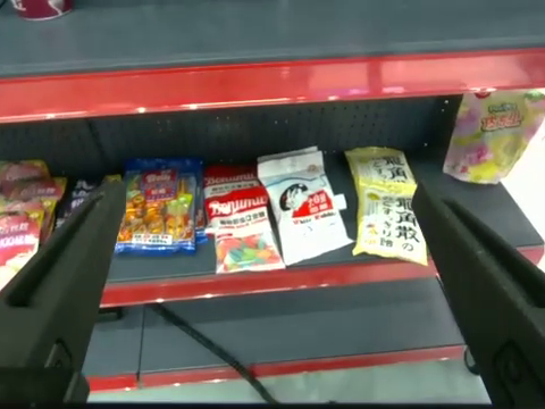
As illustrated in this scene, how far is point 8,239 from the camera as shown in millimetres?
659

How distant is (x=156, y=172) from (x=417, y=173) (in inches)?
22.78

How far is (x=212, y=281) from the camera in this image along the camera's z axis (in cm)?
66.9

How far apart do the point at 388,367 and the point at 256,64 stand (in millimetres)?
1001

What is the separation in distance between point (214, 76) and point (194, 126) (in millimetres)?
423

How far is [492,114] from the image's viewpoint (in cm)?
77.8

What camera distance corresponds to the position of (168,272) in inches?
26.12

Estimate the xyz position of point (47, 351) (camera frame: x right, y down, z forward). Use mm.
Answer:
(-44, 29, 69)

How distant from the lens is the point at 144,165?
2.578ft

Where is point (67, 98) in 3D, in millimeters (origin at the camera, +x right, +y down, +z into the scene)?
(-200, -104, 349)

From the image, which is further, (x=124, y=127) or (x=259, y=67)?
(x=124, y=127)

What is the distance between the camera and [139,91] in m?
0.36

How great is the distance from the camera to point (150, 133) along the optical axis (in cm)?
76.4

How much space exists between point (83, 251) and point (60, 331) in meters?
0.02

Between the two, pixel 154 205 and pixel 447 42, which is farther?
pixel 154 205

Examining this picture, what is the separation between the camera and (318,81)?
37.8 cm

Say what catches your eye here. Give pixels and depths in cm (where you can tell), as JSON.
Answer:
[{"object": "yellow packet", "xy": [386, 205], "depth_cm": 76.5}, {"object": "white packet", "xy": [301, 199], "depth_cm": 73.6}, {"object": "black cable", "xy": [194, 333]}]

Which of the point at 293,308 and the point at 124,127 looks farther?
the point at 293,308
